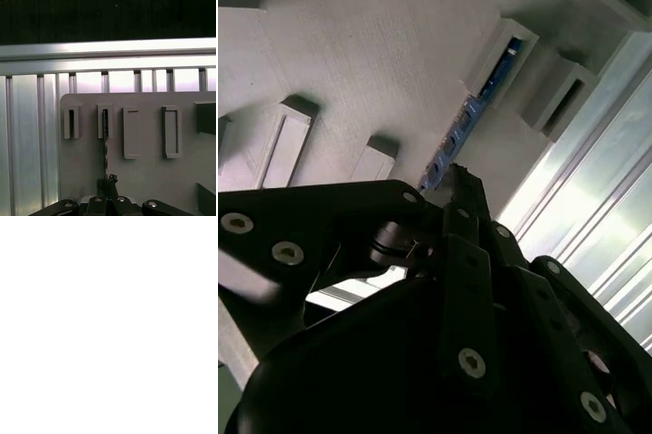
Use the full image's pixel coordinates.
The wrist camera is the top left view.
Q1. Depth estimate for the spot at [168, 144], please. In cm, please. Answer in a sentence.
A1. Along the camera's viewing axis, the spot at [168, 144] is 20.6 centimeters out.

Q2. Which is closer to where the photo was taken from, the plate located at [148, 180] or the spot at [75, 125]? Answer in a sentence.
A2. Of the two, the plate located at [148, 180] and the spot at [75, 125], the one nearest the camera is the spot at [75, 125].

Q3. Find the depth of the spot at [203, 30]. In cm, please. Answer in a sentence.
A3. The distance between the lens and the spot at [203, 30] is 106.1 centimeters.

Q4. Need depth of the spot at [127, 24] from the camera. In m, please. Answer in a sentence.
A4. In camera coordinates, the spot at [127, 24] has a depth of 1.025 meters.

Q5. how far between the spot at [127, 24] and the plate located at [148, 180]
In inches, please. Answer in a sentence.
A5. Taking depth into account, the spot at [127, 24] and the plate located at [148, 180] are 38.9 inches apart.

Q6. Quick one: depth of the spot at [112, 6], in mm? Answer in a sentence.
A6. Relative to the camera, the spot at [112, 6] sits at a depth of 1022 millimeters.

